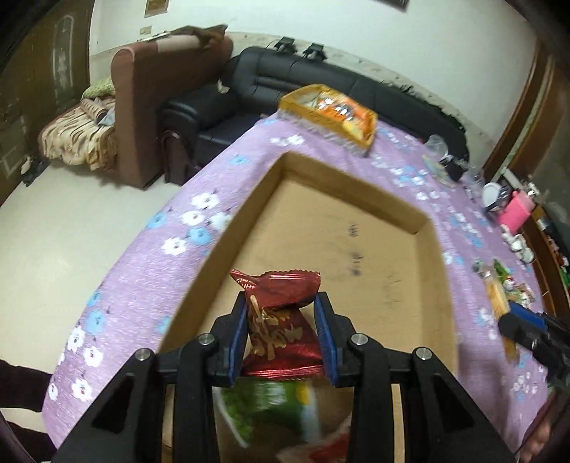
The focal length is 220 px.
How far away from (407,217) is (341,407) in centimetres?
22.4

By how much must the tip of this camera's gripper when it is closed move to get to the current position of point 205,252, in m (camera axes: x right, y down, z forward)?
(-0.060, -0.025, 0.035)

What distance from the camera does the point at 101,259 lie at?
84.1 centimetres

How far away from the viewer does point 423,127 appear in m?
1.121

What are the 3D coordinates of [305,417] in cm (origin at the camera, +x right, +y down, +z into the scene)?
(1.3, 10.1, 9.4)

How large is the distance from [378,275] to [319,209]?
9.5cm

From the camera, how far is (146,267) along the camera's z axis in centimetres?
14.5

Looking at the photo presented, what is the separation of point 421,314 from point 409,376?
0.513 ft

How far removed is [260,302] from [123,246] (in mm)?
1158

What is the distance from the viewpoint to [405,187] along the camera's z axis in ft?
1.081

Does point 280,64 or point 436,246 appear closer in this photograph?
point 436,246

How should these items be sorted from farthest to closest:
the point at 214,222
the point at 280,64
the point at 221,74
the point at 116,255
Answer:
the point at 221,74 → the point at 280,64 → the point at 116,255 → the point at 214,222

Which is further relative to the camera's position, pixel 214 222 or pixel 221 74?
pixel 221 74

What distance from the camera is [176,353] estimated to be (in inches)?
2.74

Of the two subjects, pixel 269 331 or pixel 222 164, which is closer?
pixel 269 331

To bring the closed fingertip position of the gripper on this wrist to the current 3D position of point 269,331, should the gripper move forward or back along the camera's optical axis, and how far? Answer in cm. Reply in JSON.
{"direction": "back", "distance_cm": 3.2}

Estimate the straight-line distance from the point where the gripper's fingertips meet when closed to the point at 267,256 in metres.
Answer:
0.059

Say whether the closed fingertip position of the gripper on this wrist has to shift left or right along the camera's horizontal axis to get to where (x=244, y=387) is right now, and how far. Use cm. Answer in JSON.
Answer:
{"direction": "left", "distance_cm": 1.9}

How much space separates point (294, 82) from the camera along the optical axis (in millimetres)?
1140

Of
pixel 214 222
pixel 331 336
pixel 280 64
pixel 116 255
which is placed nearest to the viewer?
pixel 331 336

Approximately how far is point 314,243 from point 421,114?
1.531 meters

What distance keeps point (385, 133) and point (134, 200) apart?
4.401 ft

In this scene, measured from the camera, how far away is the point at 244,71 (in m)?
1.120

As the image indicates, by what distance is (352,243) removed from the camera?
216 mm

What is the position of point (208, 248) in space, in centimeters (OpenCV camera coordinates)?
(-6.0, 0.6, 16.9)

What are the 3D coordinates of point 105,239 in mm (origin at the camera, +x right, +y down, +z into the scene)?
(-965, -5, 915)

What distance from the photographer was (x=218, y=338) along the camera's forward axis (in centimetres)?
7.6
